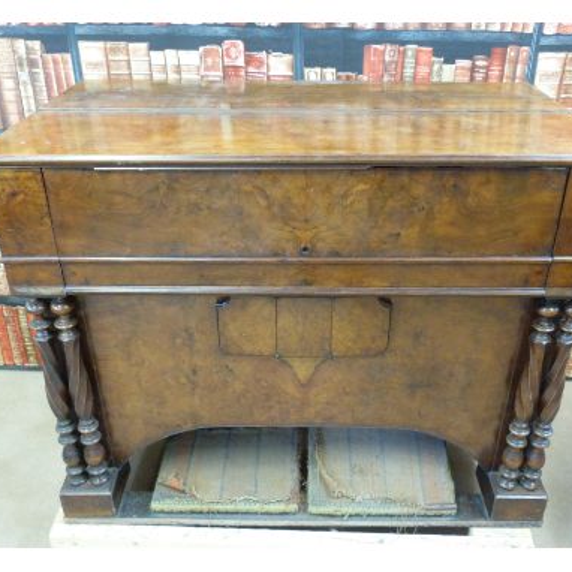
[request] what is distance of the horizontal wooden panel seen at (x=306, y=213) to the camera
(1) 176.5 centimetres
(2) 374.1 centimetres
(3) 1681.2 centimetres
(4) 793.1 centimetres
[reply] 1
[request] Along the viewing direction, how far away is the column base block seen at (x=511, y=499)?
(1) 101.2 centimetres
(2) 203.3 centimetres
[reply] 2
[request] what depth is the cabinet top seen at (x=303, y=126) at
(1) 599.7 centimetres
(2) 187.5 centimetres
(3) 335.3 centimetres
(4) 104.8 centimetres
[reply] 2
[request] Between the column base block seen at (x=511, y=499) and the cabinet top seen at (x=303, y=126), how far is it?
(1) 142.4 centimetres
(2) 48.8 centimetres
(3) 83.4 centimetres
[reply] 3
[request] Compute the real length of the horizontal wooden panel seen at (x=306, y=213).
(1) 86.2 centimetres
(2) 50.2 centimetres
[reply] 1
